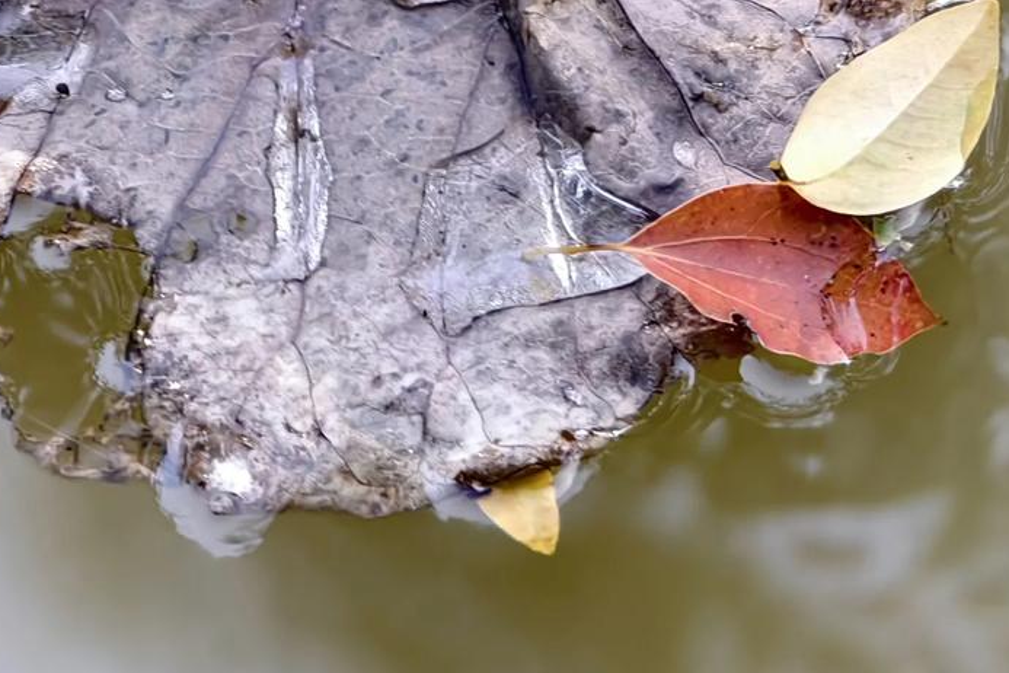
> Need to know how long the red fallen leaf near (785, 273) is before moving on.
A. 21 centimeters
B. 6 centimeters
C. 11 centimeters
B
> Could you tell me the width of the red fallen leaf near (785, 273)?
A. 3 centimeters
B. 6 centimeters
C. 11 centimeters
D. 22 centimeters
A
